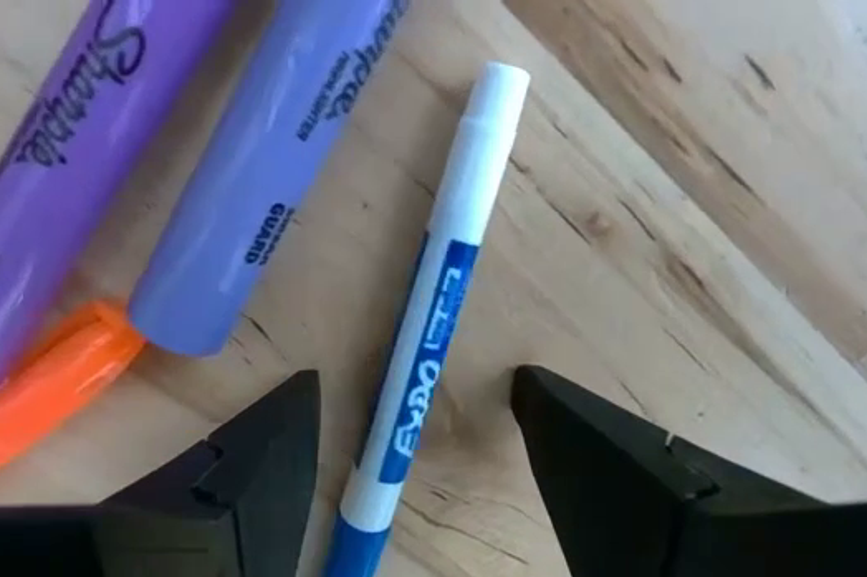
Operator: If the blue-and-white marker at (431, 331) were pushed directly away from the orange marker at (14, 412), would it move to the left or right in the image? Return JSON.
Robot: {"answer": "right"}
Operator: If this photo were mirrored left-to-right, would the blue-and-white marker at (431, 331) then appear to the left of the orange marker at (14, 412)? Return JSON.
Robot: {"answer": "yes"}
